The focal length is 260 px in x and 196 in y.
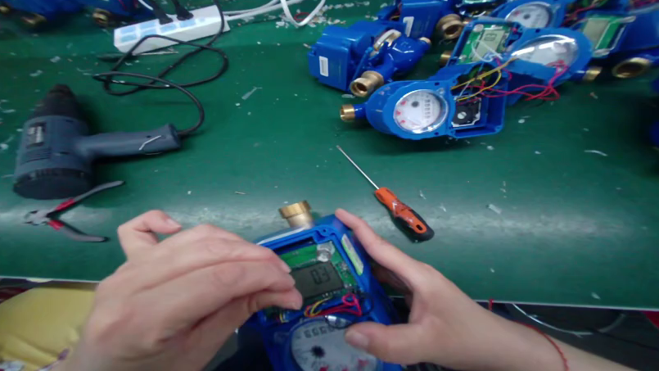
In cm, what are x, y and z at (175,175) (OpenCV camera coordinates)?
(-21.6, -1.9, 35.6)

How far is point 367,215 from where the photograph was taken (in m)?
0.32

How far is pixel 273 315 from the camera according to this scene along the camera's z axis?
0.18m

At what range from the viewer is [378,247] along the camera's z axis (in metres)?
0.20

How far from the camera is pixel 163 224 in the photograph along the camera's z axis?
0.487 feet

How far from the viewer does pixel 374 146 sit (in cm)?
35.7

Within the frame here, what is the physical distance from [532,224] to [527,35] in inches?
11.62

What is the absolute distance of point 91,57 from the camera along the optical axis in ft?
1.55

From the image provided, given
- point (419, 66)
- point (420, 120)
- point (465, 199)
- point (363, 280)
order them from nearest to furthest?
point (363, 280) → point (420, 120) → point (465, 199) → point (419, 66)

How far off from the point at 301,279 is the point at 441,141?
0.951 feet

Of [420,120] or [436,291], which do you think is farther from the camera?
[420,120]

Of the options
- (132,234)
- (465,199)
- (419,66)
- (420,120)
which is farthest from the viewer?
(419,66)

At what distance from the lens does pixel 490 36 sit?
0.30 meters

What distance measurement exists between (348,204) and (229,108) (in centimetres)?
28.3

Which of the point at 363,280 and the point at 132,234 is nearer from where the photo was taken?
the point at 132,234

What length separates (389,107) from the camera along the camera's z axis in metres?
0.27

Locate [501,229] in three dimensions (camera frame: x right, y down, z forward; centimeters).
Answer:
(18.5, 5.9, 30.9)

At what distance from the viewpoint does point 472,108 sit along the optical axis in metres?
0.31

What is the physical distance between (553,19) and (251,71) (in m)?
0.46

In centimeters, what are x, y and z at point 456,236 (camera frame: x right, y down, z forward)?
(13.6, 6.9, 30.9)

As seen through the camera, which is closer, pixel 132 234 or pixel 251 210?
pixel 132 234

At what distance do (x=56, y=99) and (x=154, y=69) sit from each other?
172 mm

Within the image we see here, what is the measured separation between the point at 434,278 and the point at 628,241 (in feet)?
0.85
